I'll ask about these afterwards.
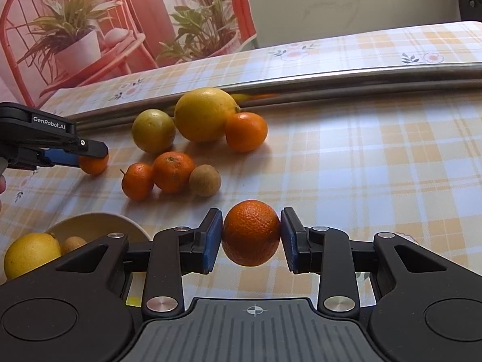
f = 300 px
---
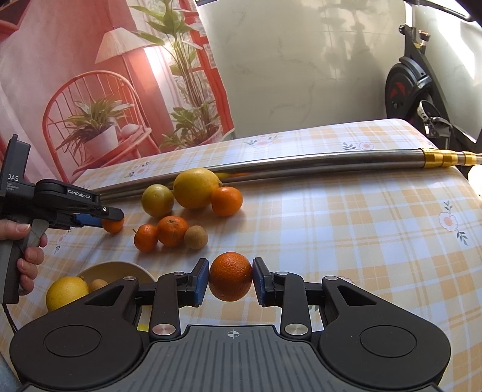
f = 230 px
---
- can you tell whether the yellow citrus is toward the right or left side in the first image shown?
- left
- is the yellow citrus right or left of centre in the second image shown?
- left
